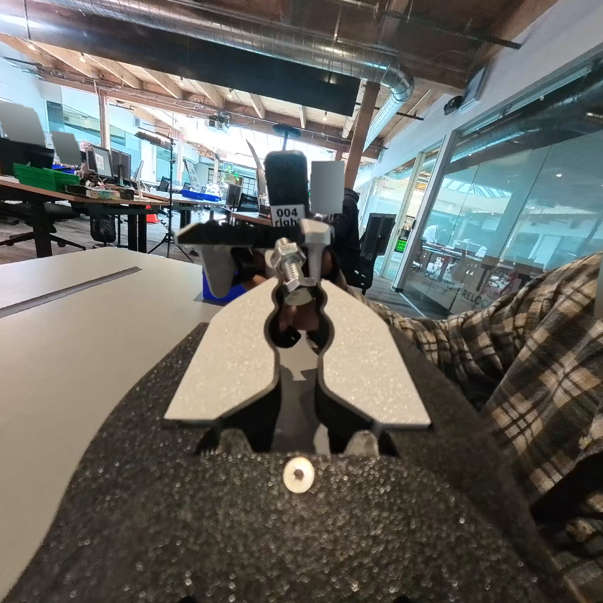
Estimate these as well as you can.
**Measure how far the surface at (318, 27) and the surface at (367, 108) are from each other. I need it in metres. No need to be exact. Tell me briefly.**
1.1 meters

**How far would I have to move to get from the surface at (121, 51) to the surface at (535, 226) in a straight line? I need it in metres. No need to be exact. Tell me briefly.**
About 5.8 meters apart.

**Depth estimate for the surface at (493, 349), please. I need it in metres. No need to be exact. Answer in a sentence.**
It's about 0.3 meters away.

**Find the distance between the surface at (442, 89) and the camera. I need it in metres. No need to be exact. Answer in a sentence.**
It's roughly 3.4 meters from the lens.

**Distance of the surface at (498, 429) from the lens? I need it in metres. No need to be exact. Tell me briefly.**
Somewhere near 0.3 meters.

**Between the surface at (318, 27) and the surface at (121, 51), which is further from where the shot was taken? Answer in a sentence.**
I think the surface at (121, 51).

